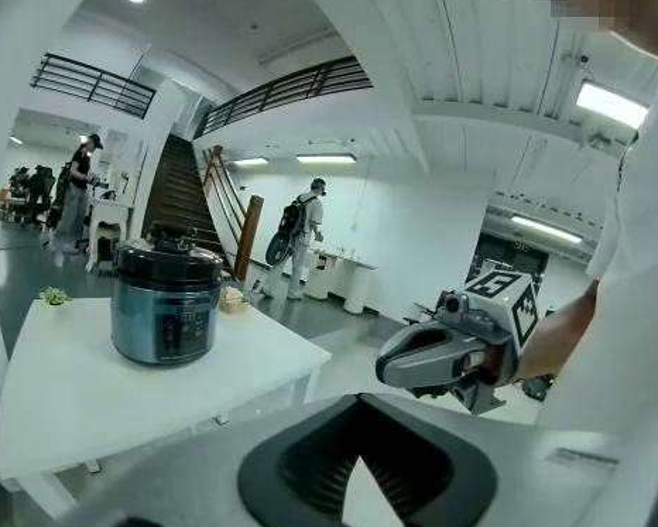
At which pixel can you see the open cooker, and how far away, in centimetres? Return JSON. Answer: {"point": null, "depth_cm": null}
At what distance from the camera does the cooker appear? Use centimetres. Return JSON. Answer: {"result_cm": 34}
